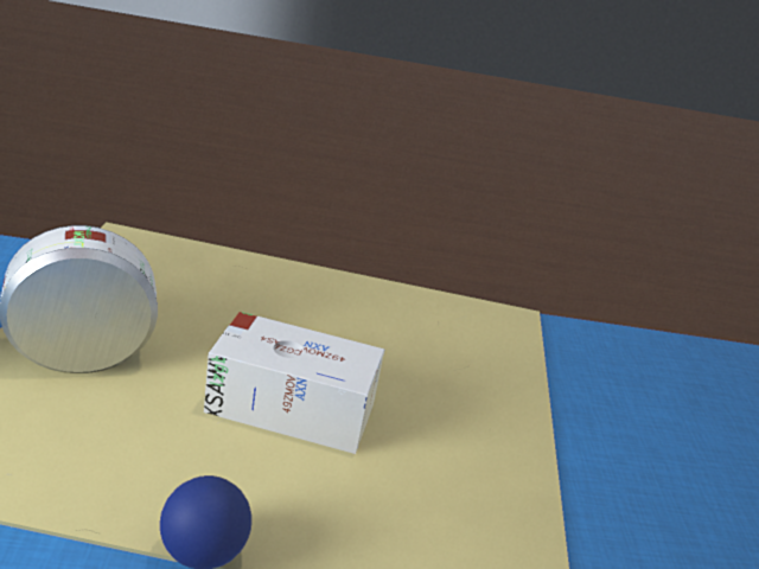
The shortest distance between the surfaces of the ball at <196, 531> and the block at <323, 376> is 0.08 metres.
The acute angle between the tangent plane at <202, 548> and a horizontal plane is 77°.
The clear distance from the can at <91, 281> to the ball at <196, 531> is 0.12 metres.
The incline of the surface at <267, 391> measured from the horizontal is 90°.
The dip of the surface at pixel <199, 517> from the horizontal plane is 39°.
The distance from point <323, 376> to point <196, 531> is 0.12 metres.
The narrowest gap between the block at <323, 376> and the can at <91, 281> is 0.04 metres.
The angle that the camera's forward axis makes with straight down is 61°.
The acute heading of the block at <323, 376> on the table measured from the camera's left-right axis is 12°.
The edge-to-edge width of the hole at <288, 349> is 0.02 metres.
